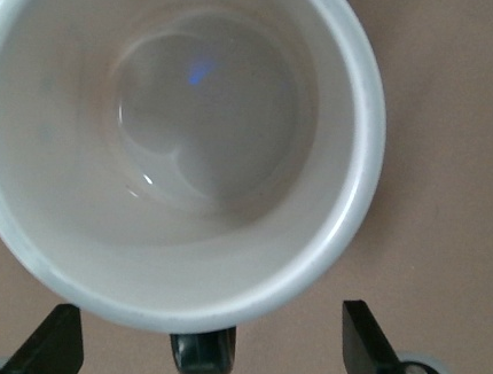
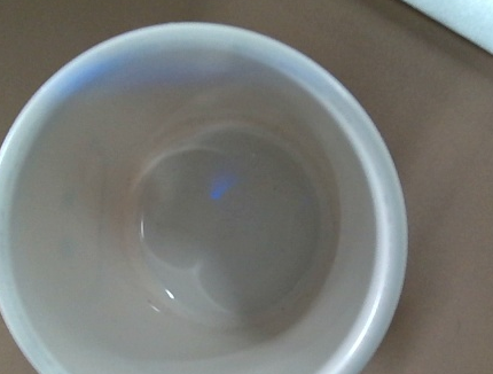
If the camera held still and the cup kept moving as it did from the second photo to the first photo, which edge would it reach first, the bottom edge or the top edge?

The top edge.

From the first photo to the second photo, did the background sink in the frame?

Yes.

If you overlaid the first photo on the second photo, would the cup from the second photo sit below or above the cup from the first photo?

Below.

